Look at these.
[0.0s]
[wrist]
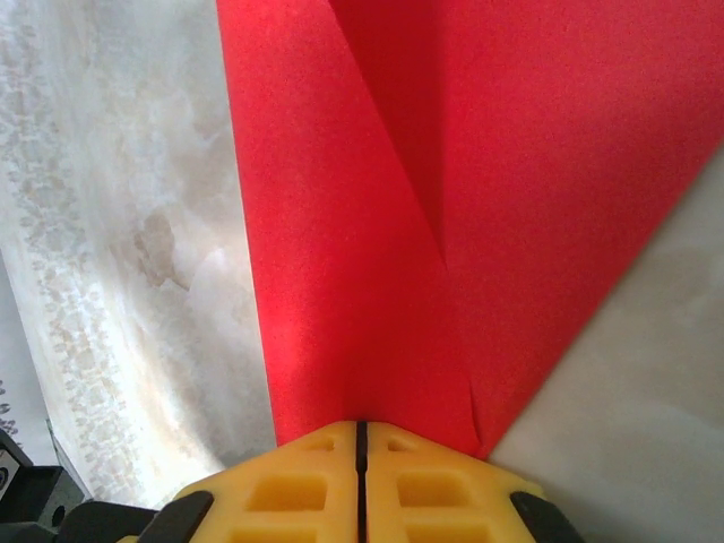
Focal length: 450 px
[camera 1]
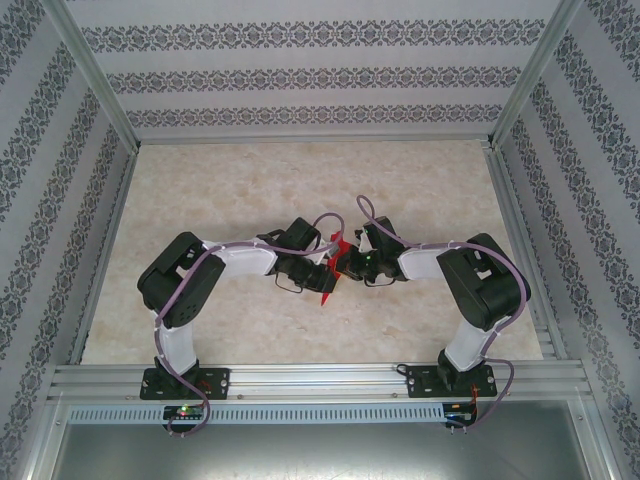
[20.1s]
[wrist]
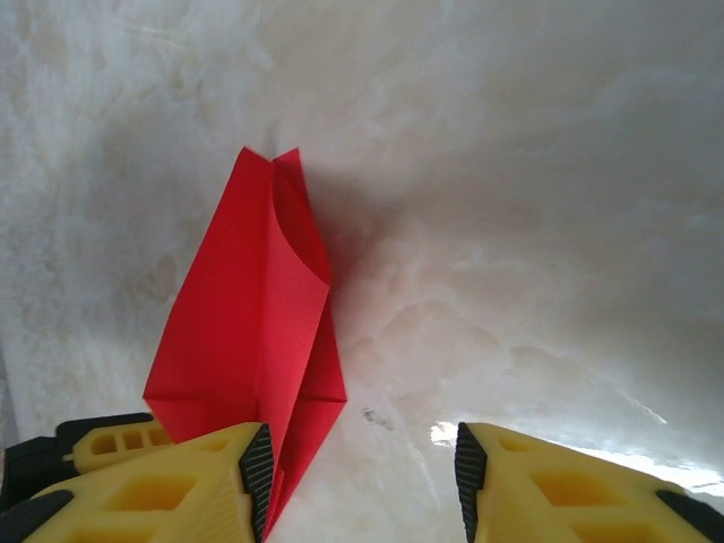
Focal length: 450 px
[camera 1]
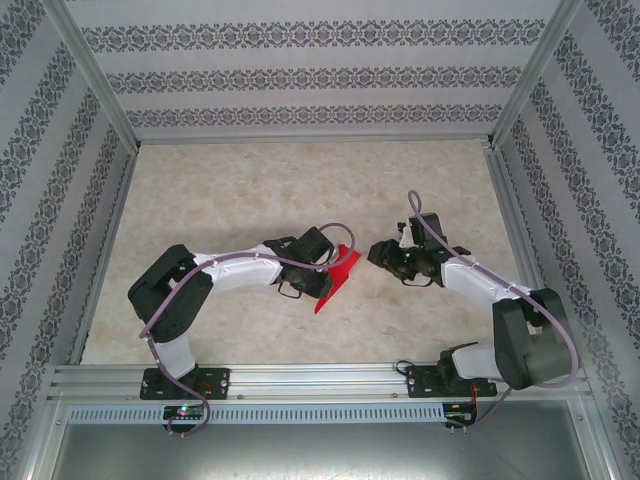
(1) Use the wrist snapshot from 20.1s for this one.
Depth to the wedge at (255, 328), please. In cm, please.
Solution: Roughly 18.6 centimetres.
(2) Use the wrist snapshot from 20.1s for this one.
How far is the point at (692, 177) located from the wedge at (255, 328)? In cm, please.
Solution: Roughly 15.4 centimetres.
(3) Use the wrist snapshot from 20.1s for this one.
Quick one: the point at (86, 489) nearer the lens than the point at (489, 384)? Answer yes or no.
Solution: Yes.
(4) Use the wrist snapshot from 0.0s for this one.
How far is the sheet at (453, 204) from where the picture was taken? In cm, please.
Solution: Roughly 6.8 centimetres.
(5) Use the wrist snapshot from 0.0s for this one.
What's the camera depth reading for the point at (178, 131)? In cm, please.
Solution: Roughly 12.5 centimetres.
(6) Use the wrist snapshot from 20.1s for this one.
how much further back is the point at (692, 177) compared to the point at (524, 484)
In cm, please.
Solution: Roughly 3.1 centimetres.
